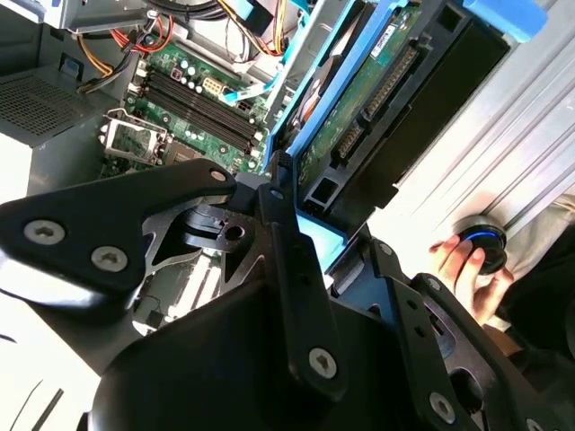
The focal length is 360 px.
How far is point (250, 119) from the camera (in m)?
0.399
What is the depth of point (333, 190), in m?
0.126
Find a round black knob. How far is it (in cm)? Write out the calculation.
Location: (480, 229)
Edges: (470, 216), (501, 268)
Apparent size = √((501 − 470)² + (268 − 216)²) = 61 px
Physical size ≈ 7.4 cm
Depth = focal length × physical size ÷ apparent size = 360 × 7.4 ÷ 61 = 43.7 cm
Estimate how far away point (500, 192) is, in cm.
44.6
